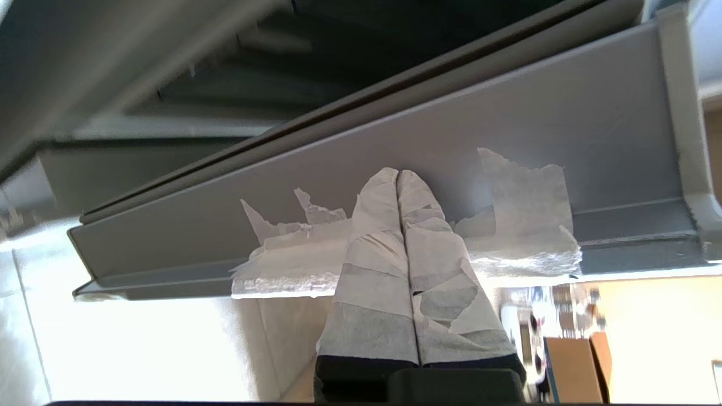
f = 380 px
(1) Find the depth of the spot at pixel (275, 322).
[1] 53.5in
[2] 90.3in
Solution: 1
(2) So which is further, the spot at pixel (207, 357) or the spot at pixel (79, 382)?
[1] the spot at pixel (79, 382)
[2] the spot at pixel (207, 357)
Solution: 2
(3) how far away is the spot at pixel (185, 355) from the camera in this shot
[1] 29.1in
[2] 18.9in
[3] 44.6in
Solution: 3
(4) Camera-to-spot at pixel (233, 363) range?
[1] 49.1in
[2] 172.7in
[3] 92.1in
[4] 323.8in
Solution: 1
